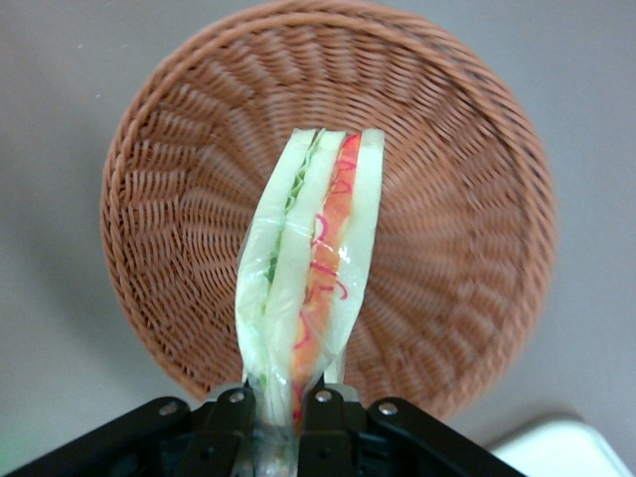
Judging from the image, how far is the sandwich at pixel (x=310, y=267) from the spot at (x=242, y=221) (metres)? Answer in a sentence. From the sandwich at pixel (x=310, y=267) to the spot at (x=242, y=221) it is 0.153 m.
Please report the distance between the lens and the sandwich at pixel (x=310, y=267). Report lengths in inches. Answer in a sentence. From the viewpoint of this photo, the sandwich at pixel (x=310, y=267) is 5.8 in away.
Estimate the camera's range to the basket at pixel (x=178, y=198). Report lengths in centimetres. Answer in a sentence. The estimated depth of the basket at pixel (x=178, y=198) from the camera is 29.4 cm.
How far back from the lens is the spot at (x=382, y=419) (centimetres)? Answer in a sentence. The spot at (x=382, y=419) has a depth from the camera of 10.5 cm.
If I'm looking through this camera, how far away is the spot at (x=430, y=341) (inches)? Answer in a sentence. From the viewpoint of this photo, the spot at (x=430, y=341) is 11.2 in away.
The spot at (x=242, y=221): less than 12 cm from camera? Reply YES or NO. NO.
